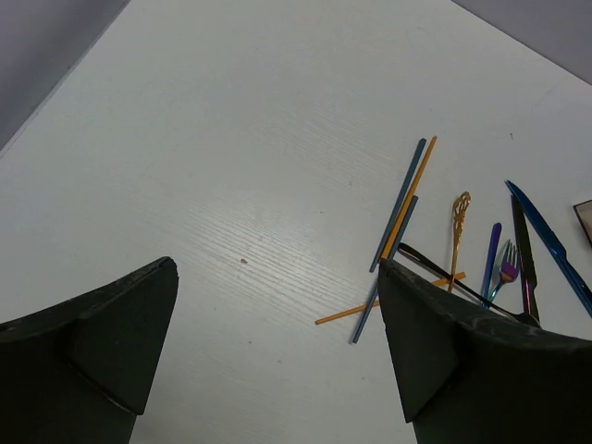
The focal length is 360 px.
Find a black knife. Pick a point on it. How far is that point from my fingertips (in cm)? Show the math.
Where the fingertips would meet: at (275, 266), depth ~ 14.9 cm
Black knife: at (527, 264), depth ~ 44.6 cm
Forward = object depth - fingertip depth = 44.6 - 14.9 = 29.7 cm
Right of the fingertips ~ 30.1 cm
Down from the fingertips ~ 3.1 cm
Distance = sqrt(forward**2 + right**2 + down**2) = sqrt(29.7**2 + 30.1**2 + 3.1**2) = 42.4 cm
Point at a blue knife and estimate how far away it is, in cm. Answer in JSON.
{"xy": [543, 230], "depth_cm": 46.6}
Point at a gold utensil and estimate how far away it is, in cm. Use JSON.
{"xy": [461, 203], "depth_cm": 44.1}
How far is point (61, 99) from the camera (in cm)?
37.2
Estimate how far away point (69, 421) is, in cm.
7.9
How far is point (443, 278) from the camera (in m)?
0.41
